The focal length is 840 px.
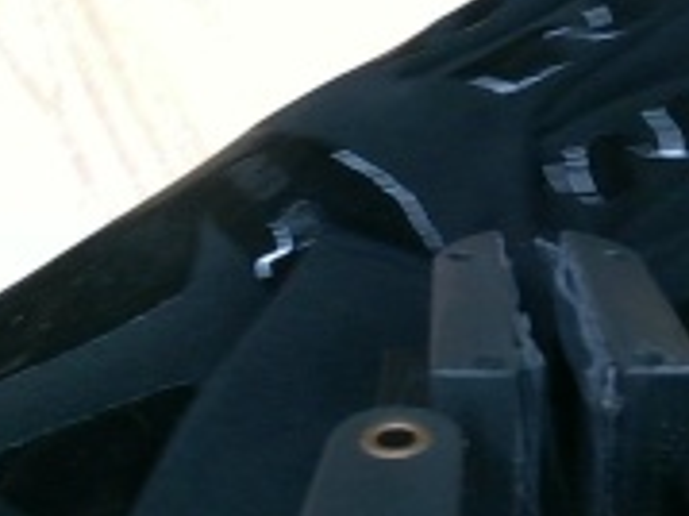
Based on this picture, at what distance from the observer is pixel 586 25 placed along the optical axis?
149 mm

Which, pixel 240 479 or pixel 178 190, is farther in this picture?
pixel 178 190

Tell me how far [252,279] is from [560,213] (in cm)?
4.6

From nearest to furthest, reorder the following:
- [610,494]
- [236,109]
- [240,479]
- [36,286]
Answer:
[610,494], [240,479], [36,286], [236,109]

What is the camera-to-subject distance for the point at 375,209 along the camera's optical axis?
0.412 feet

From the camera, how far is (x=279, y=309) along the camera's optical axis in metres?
0.12

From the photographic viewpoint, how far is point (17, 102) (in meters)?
0.17

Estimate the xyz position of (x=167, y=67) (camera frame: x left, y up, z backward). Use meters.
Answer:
(0.035, 0.038, -0.172)

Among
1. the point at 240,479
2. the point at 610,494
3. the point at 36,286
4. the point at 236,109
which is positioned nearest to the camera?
the point at 610,494

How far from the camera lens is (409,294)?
0.12 meters

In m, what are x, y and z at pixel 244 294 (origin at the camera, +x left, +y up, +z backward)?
(0.014, -0.005, -0.122)

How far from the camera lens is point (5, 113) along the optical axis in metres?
0.17

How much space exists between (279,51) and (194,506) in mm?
97

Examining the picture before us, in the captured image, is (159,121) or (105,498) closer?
(105,498)

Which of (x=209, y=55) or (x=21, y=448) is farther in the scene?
(x=209, y=55)

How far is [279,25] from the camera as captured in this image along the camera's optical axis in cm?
17.3

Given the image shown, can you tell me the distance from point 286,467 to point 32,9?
0.13 metres

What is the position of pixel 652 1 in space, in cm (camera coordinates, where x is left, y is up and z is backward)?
(-5.8, 4.8, -15.1)

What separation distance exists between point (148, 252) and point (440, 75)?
56mm

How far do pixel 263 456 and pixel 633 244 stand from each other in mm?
58

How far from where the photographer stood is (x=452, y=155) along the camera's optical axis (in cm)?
12.8

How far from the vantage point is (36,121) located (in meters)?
0.17
